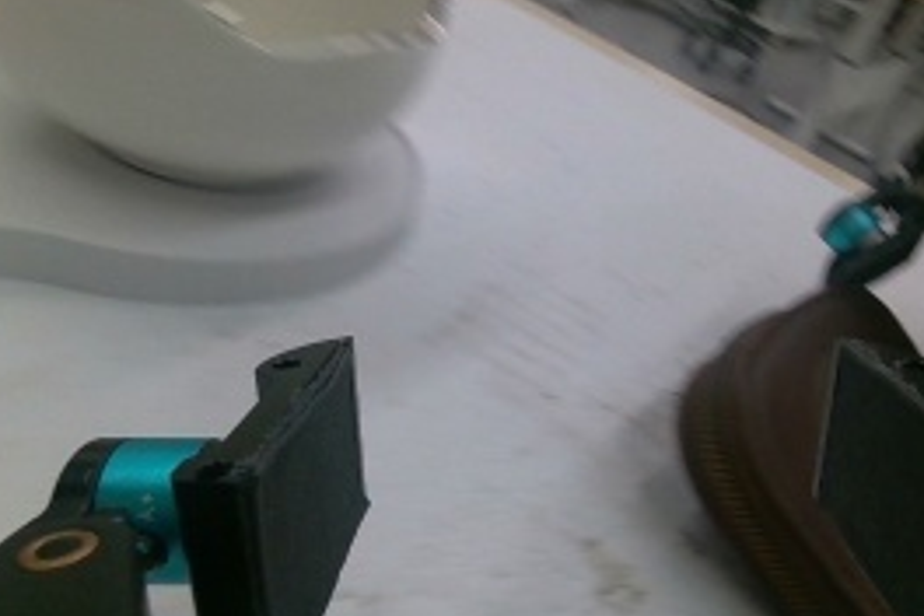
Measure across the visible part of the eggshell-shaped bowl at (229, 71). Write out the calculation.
Actual size ~ 10.6 cm
Opposite edges: (12, 75), (421, 75)
Size in pixels = 421 - 12 = 409 px
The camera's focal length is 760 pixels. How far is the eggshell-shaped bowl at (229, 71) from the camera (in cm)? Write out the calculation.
Distance = focal length * actual size / size in pixels = 760 * 10.6 / 409 = 19.7 cm
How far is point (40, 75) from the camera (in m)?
0.189
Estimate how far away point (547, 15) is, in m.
0.587
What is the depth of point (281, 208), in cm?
23.5
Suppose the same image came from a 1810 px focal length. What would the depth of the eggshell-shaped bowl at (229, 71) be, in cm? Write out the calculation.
Distance = focal length * actual size / size in pixels = 1810 * 10.6 / 409 = 46.9 cm
